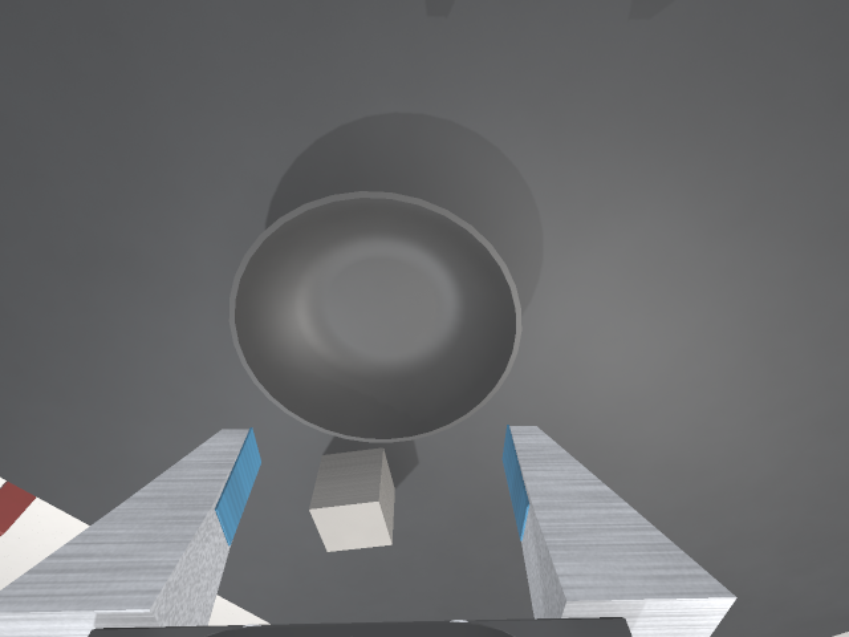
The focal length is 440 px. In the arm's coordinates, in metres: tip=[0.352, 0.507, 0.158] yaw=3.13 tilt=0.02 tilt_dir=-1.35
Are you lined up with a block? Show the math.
Block: at (354, 500)
Going straight down, the gripper lands at: (398, 262)
Offset right in the picture ≈ -0.031 m
Offset up in the picture ≈ -0.154 m
Picture right, in the arm's axes = (cos(yaw), sin(yaw)) = (cos(3.13), sin(3.13)) = (-1.000, 0.012)
Picture up, in the arm's axes = (-sin(yaw), cos(yaw)) = (-0.012, -1.000)
Move = offset right × picture right + offset up × picture up = -0.031 × (-1.000, 0.012) + (-0.154) × (-0.012, -1.000) = (0.033, 0.154) m
Target = tip + move = (0.352, 0.507) + (0.033, 0.154) = (0.385, 0.661) m
Length of the move = √(0.033² + 0.154²) = 0.157 m
Lined up (within 0.02 m)? 0.157 ≥ 0.02, so no
